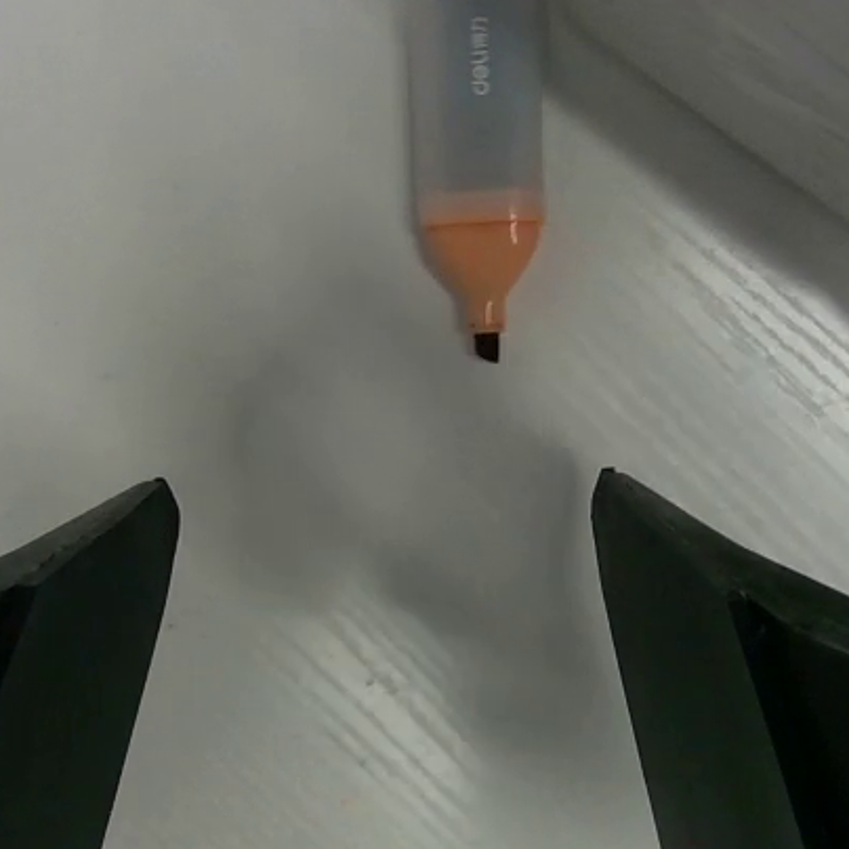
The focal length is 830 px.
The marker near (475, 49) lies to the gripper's right.
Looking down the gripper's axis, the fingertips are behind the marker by 6.5 centimeters.
